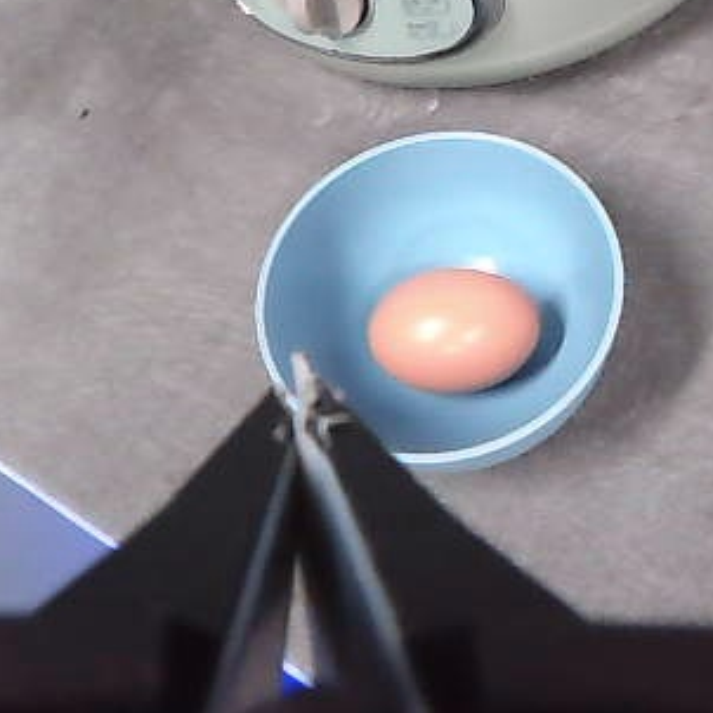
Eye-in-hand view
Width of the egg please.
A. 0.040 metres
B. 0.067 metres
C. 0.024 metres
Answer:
A
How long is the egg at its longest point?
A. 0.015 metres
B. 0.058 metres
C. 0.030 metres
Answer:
B
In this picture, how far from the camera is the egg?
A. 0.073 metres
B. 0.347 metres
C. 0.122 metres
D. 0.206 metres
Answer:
B
